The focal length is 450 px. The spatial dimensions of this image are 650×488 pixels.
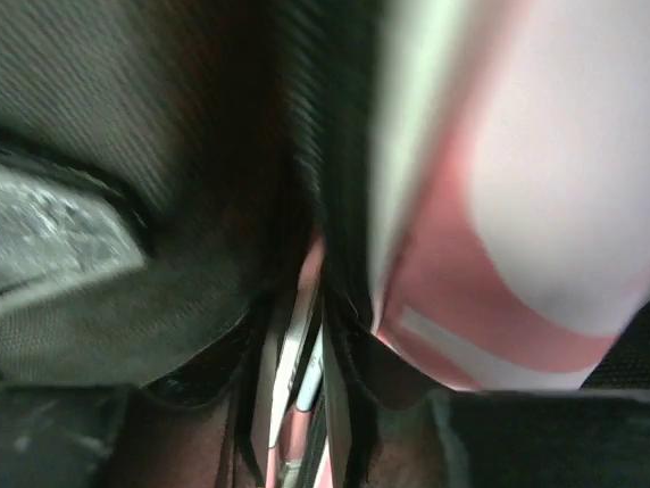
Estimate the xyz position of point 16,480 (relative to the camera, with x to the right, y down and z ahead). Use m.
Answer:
(-0.021, 0.016, 0.030)

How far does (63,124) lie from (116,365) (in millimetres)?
74

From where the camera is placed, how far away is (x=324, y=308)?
0.418 feet

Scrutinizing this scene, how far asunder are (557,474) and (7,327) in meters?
0.117

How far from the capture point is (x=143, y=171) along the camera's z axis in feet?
0.260

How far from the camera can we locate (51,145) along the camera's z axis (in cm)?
7.1

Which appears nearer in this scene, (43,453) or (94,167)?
(43,453)

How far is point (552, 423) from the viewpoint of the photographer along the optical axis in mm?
34

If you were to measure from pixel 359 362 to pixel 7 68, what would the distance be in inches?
3.09

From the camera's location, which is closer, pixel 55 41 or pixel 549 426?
pixel 549 426

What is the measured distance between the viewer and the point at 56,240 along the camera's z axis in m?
0.074

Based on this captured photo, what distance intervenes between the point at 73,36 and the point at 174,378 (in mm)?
58

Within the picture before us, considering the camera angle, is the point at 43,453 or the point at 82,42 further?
the point at 82,42

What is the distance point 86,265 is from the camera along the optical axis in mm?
78

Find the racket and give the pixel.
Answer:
(294, 385)

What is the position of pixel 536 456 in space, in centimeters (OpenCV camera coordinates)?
(1.5, 1.5, 3.2)

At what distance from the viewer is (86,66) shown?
0.068 m

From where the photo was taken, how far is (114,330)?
0.370ft
